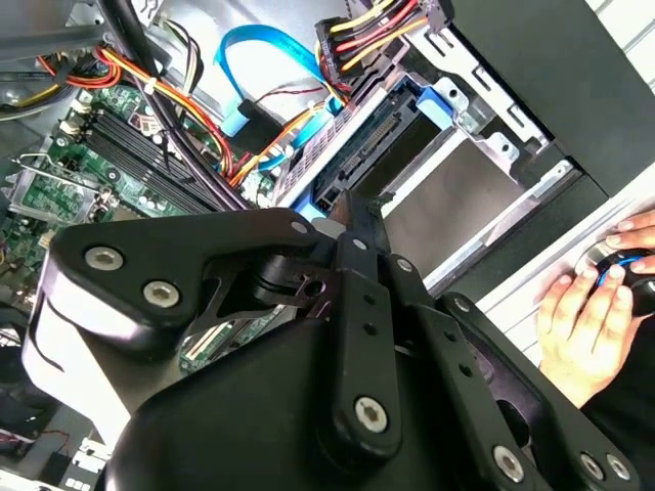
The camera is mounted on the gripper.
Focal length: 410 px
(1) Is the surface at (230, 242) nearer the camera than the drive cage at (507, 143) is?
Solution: Yes
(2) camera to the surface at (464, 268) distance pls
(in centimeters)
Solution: Approx. 20 cm
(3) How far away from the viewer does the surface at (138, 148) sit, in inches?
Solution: Approx. 13 in
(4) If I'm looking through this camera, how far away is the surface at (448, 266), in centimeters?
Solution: Approx. 20 cm
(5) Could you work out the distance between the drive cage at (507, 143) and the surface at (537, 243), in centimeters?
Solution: Approx. 5 cm
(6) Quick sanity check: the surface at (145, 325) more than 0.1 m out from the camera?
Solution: No
